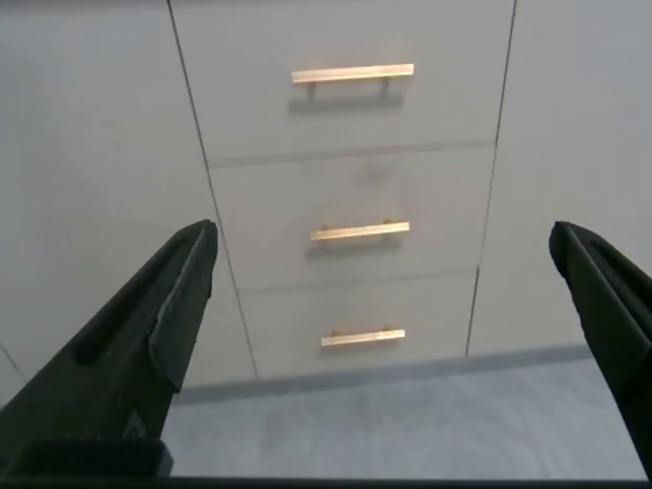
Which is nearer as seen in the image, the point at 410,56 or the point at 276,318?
the point at 410,56

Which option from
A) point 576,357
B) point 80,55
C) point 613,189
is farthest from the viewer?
point 576,357

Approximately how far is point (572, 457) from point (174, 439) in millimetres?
741

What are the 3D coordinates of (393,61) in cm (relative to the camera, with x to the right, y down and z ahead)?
(8.7, -23.5, 56.9)

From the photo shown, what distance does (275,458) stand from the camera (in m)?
0.828

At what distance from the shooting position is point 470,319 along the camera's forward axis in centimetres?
85.2

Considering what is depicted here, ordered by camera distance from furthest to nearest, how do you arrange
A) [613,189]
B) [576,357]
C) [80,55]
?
1. [576,357]
2. [613,189]
3. [80,55]

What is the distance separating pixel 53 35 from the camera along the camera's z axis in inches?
20.83

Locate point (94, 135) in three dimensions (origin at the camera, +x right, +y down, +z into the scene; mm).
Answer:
(-300, -142, 598)

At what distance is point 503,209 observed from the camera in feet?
2.338

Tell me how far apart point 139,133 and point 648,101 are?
72.4cm

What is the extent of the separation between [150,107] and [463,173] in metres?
0.447

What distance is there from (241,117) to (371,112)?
0.571 feet

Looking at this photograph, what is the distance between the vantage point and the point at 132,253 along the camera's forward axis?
27.86 inches

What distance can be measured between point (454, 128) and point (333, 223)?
9.03 inches

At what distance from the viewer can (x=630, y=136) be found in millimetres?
658

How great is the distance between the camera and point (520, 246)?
0.761 meters

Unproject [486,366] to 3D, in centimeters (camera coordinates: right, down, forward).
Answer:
(35.1, 26.5, 95.1)

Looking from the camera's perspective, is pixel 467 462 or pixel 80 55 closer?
pixel 80 55

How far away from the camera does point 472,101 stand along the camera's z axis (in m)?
0.607

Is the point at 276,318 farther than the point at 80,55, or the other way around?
the point at 276,318

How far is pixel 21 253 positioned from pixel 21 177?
13.3 centimetres

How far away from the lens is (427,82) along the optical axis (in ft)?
1.924
